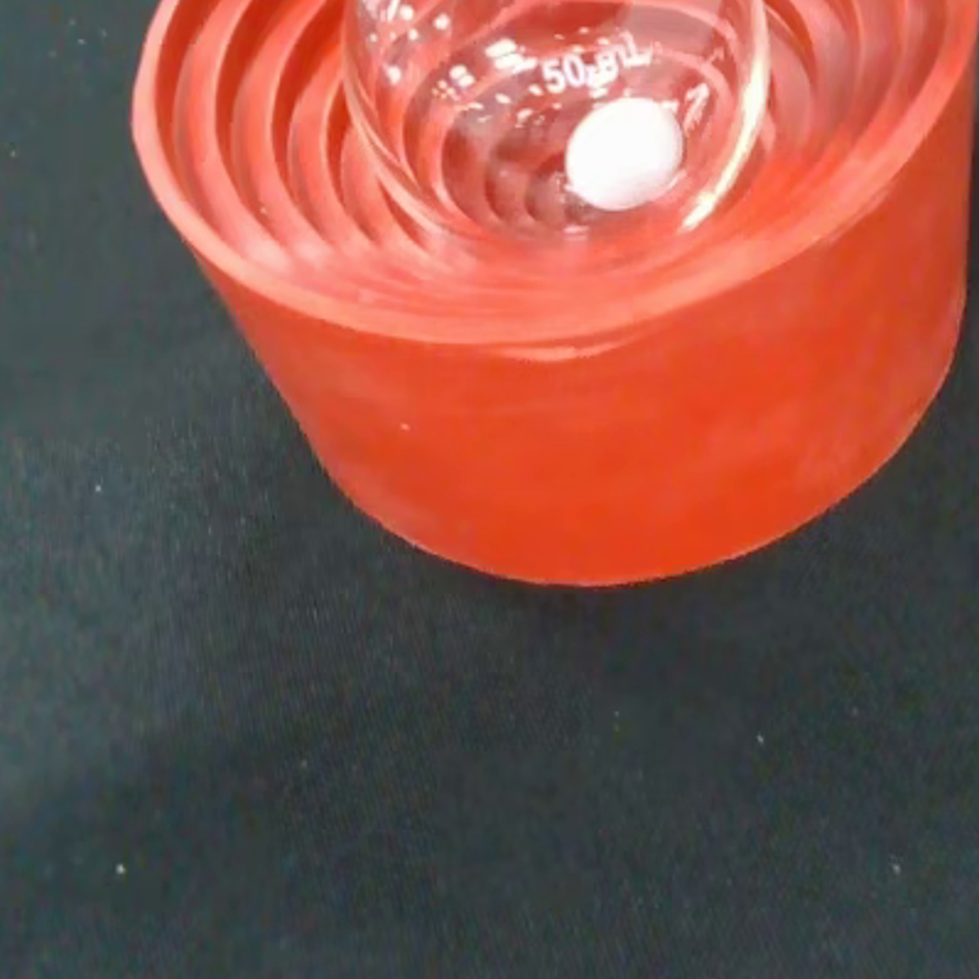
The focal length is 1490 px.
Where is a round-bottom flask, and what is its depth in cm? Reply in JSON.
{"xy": [558, 30], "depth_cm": 15.8}
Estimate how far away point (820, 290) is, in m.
0.15
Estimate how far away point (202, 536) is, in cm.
19.6
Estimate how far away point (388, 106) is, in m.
0.17
